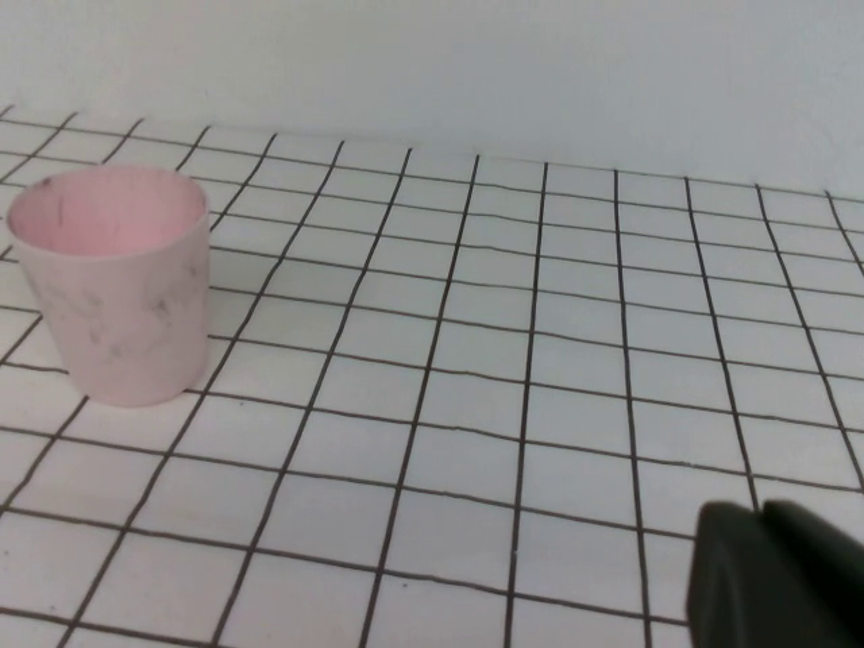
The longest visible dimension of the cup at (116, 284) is 10 centimeters.
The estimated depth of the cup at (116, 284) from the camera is 30 centimeters.
